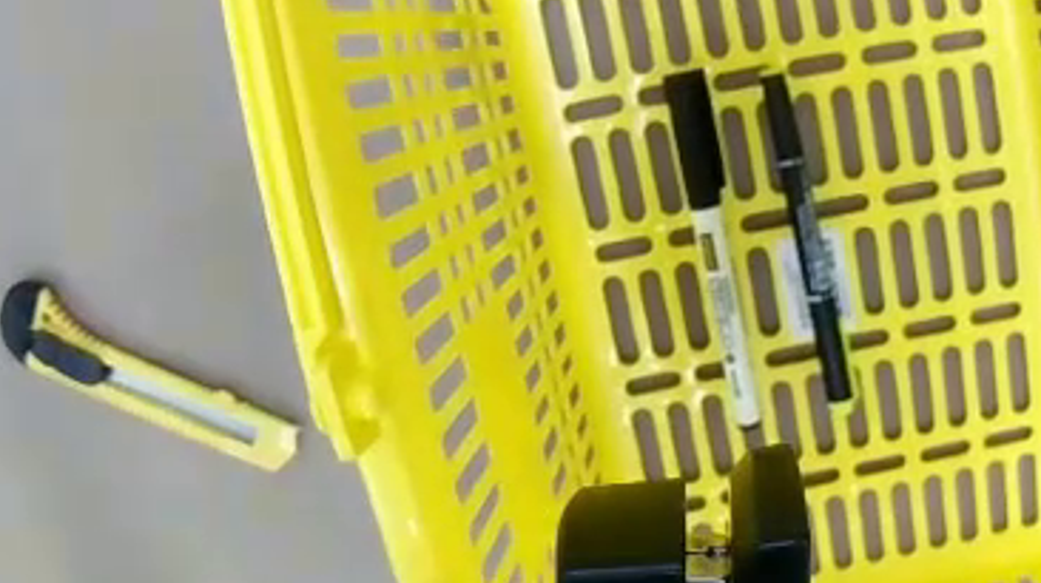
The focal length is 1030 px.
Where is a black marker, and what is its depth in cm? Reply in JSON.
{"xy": [780, 112], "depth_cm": 36.0}
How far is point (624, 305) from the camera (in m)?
0.389
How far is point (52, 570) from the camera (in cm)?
42.3
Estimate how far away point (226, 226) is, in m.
0.381
